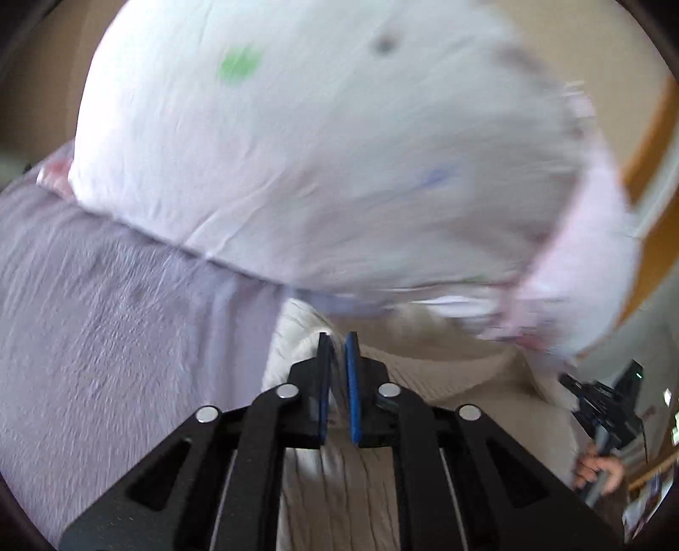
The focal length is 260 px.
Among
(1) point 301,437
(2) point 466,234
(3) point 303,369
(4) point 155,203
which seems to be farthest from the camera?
(2) point 466,234

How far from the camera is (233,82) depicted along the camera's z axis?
119mm

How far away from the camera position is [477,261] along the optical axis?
0.241 meters

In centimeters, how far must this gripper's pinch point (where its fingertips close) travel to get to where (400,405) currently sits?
6.2

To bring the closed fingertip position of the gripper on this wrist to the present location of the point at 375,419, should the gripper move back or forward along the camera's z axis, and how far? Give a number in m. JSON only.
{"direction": "back", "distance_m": 0.060}

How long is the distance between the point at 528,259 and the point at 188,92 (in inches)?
16.59

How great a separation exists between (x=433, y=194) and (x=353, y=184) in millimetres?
63

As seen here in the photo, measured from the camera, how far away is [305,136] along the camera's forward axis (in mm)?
145

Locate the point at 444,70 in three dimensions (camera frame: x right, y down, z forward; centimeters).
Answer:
(7.5, -14.7, 12.9)

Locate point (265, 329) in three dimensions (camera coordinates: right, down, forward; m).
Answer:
(-0.053, 0.038, 0.186)

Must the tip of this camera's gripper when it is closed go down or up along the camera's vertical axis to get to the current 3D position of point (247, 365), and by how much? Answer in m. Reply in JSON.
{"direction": "down", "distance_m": 0.023}

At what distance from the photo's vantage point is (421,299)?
0.874 feet

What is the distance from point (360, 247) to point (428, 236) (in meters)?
0.059

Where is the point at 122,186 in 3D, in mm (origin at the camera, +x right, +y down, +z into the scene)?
(-184, -79, 155)

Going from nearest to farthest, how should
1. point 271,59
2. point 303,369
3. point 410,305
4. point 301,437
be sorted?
point 301,437 → point 303,369 → point 271,59 → point 410,305

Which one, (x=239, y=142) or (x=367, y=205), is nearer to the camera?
(x=239, y=142)

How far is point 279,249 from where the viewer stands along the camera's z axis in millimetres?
198

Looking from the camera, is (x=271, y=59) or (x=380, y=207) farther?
(x=380, y=207)

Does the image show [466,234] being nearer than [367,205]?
No

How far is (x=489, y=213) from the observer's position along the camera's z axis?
8.15 inches

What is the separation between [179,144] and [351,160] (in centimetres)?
11.9

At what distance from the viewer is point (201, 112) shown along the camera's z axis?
12.5cm

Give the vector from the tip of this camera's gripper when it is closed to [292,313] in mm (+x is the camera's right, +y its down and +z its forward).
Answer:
(-27, -14, 23)

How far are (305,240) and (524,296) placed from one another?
0.340m

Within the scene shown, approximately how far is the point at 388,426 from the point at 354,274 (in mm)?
162

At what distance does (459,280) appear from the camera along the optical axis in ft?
0.825

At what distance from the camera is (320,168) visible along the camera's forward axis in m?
0.158
